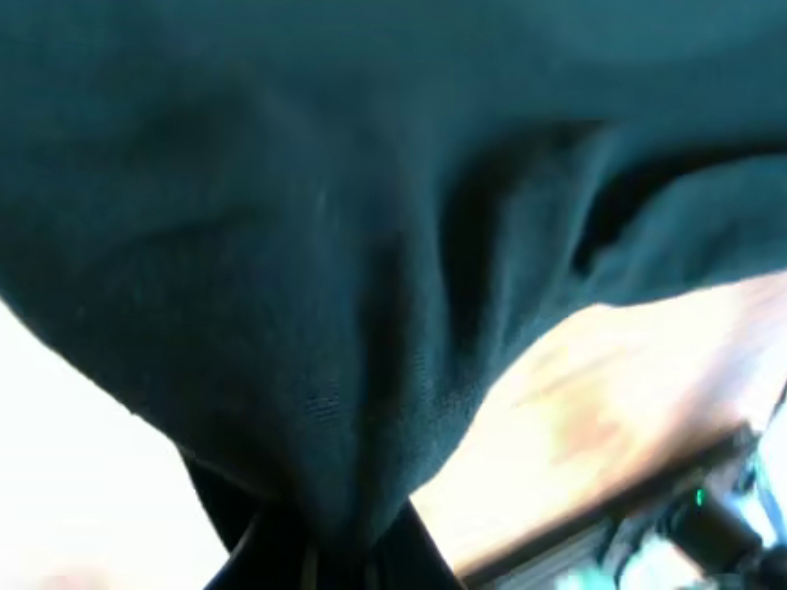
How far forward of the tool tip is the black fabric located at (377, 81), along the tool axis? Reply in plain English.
Estimated 0.134 m.
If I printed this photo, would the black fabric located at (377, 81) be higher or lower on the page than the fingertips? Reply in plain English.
In the photo, the black fabric located at (377, 81) appears higher than the fingertips.
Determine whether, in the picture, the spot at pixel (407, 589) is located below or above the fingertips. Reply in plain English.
The spot at pixel (407, 589) appears below the fingertips in the picture.
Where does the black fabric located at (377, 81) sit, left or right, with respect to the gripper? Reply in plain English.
Going by the photo, right.
